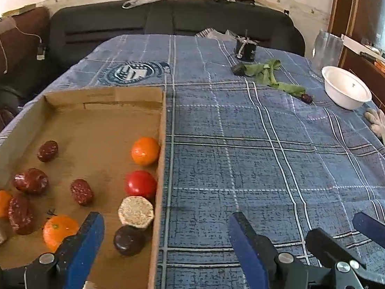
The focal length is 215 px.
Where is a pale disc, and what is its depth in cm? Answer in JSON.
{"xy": [137, 212], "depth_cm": 17.7}
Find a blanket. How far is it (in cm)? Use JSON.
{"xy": [272, 149], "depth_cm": 26.7}
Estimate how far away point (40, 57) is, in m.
1.244
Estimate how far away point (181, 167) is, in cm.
24.5
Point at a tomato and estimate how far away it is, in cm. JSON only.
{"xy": [141, 184], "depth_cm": 19.4}
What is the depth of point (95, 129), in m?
0.285
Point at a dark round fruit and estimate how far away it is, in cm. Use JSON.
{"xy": [129, 239], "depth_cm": 16.1}
